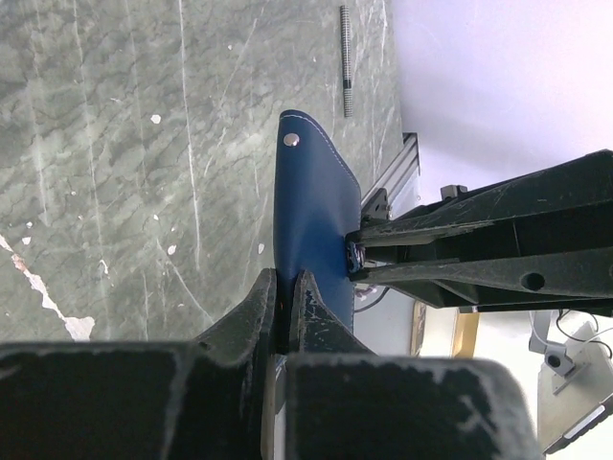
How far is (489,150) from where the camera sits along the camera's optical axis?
26.89 inches

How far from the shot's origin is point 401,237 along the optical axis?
0.18 meters

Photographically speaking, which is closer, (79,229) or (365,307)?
(79,229)

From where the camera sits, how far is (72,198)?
8.62 inches

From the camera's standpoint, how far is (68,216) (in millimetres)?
218

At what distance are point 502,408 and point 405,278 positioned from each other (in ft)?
0.49

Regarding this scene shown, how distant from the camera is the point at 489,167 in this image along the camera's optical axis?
699 millimetres

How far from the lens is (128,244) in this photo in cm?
25.3

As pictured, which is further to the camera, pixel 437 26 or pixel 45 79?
pixel 437 26

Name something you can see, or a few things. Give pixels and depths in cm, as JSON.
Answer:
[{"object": "round silver snap", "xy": [292, 140], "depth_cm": 16.1}, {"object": "little metal rod", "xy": [347, 57], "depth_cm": 46.6}, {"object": "table", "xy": [116, 145], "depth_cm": 23.7}, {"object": "card holder", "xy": [312, 205], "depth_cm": 15.8}]

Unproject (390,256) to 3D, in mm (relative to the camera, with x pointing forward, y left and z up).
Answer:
(198, -45, -13)

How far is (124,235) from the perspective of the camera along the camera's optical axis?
249 millimetres

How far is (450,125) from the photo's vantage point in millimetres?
691

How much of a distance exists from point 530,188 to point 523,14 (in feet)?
1.73

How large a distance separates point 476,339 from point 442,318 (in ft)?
0.52

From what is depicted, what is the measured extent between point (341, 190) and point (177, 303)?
7.03 inches

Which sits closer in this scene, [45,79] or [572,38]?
[45,79]

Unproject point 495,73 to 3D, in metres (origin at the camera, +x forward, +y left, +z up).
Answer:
(0.607, -0.311, 0.260)
